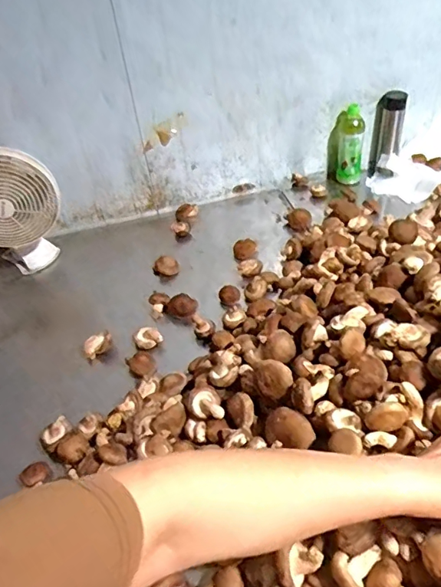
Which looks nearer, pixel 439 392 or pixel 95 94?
pixel 439 392

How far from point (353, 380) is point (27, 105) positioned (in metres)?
0.906

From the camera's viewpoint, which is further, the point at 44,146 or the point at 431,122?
the point at 431,122

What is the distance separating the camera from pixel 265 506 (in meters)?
0.365

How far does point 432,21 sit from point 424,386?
0.894 metres

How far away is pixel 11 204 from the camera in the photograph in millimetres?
924

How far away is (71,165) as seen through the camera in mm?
1108

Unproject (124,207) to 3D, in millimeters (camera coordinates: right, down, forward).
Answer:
(-241, -218, 1179)

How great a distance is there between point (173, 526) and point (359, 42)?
107.8 centimetres

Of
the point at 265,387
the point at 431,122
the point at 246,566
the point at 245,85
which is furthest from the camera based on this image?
the point at 431,122

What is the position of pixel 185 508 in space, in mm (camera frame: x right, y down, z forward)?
(-24, 152, 340)

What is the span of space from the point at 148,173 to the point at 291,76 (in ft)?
1.308

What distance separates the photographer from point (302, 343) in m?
0.727

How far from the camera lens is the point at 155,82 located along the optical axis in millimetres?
1023

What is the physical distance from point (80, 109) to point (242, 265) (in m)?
0.534

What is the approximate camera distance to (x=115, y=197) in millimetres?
1165

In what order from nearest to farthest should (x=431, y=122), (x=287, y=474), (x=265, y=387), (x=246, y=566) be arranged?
(x=287, y=474) → (x=246, y=566) → (x=265, y=387) → (x=431, y=122)

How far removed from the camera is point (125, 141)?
3.634 ft

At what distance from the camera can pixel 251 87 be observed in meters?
1.052

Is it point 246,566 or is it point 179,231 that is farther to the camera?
point 179,231

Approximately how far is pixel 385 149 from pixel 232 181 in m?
0.393

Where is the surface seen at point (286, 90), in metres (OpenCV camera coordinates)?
(0.152, -0.467, 1.066)

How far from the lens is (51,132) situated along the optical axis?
1.079 metres
